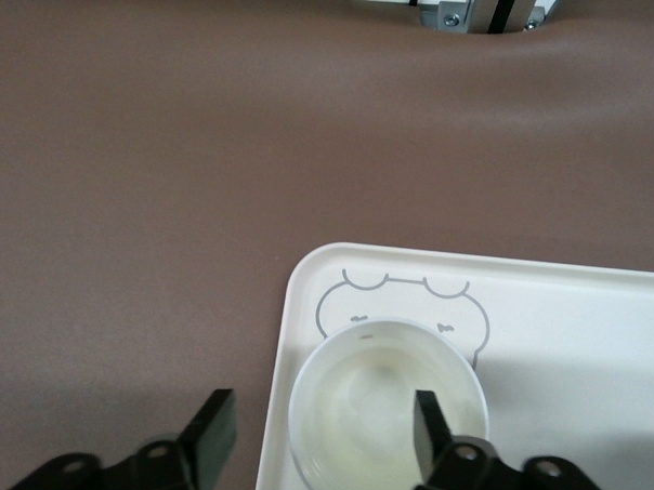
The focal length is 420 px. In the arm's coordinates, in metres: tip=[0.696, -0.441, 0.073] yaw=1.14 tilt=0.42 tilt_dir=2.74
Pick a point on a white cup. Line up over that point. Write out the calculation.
White cup: at (354, 386)
Where the gripper would land: (324, 422)
Gap right in the picture ≈ 0.012 m
Gap up in the picture ≈ 0.014 m
Picture right, in the arm's axes = (cos(yaw), sin(yaw)) = (cos(1.14), sin(1.14)) = (0.418, 0.909)
Picture up, in the arm's axes = (-sin(yaw), cos(yaw)) = (-0.909, 0.418)
Move = gap right · picture right + gap up · picture up = 0.012 · (0.418, 0.909) + 0.014 · (-0.909, 0.418) = (-0.008, 0.017) m
New position = tip + move = (0.696, -0.441) + (-0.008, 0.017) = (0.688, -0.424) m
Length of the move = √((-0.008)² + 0.017²) = 0.019 m
Lined up before the move (within 0.02 m)? 0.019 < 0.02, so yes
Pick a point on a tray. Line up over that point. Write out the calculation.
Tray: at (578, 351)
Where the gripper would land: (324, 422)
Gap right in the picture ≈ 0.142 m
Gap up in the picture ≈ 0.033 m
Picture right, in the arm's axes = (cos(yaw), sin(yaw)) = (cos(1.14), sin(1.14)) = (0.418, 0.909)
Picture up, in the arm's axes = (-sin(yaw), cos(yaw)) = (-0.909, 0.418)
Move = gap right · picture right + gap up · picture up = 0.142 · (0.418, 0.909) + 0.033 · (-0.909, 0.418) = (0.029, 0.143) m
New position = tip + move = (0.696, -0.441) + (0.029, 0.143) = (0.725, -0.298) m
Length of the move = √(0.029² + 0.143²) = 0.146 m
Lined up before the move (within 0.02 m)? 0.146 ≥ 0.02, so no
